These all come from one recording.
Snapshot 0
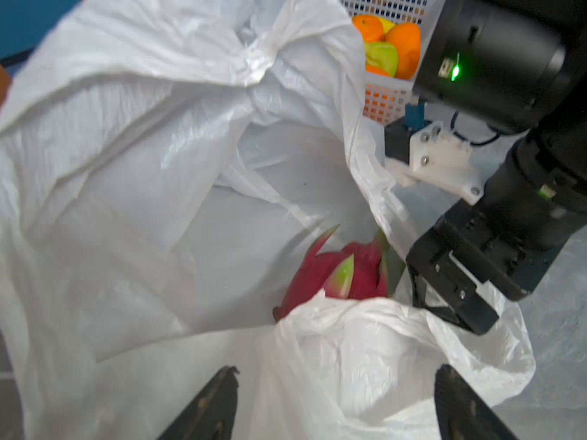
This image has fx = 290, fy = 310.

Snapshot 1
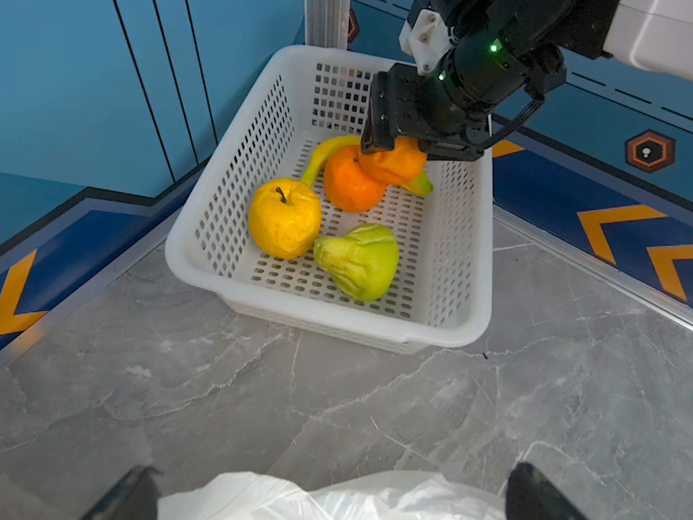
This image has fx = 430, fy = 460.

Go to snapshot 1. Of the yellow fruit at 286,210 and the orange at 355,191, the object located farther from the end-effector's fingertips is the orange.
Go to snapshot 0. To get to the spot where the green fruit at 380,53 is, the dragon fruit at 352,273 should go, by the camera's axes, 2 in right, 10 in up and 8 in forward.
